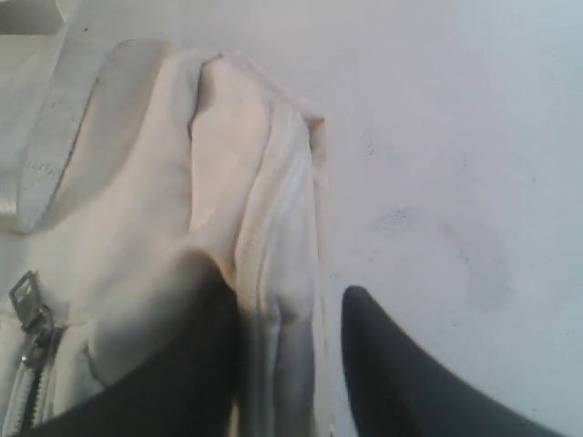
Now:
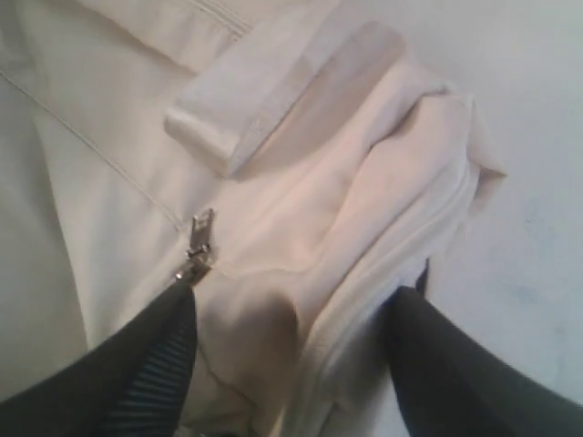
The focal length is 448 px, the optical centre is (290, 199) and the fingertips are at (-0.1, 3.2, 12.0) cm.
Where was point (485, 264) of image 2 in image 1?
[359, 209]
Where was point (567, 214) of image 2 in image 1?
[394, 129]
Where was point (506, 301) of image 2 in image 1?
[393, 232]
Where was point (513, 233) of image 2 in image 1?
[364, 169]
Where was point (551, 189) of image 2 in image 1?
[371, 116]
